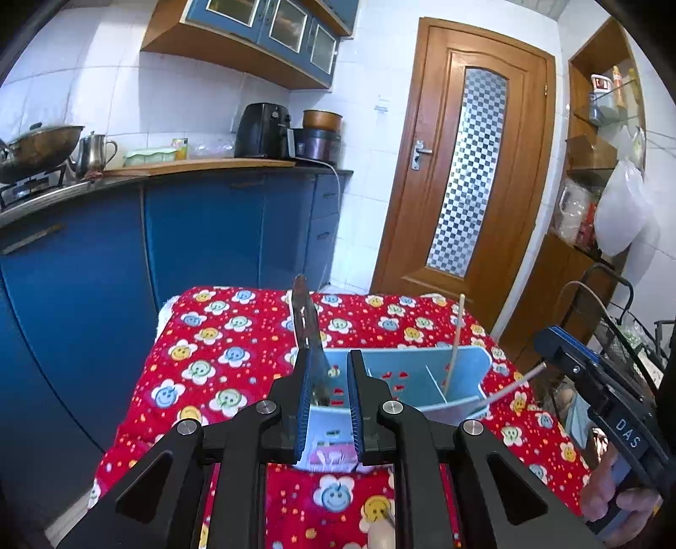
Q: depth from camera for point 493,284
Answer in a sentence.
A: The depth is 53.6 inches.
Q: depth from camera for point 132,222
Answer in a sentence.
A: The depth is 17.5 inches.
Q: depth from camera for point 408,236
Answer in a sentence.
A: The depth is 58.4 inches.
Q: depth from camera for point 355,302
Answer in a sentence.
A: The depth is 19.3 inches.
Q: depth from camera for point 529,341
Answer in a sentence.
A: The depth is 39.5 inches.
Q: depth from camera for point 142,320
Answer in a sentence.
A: The depth is 21.5 inches.
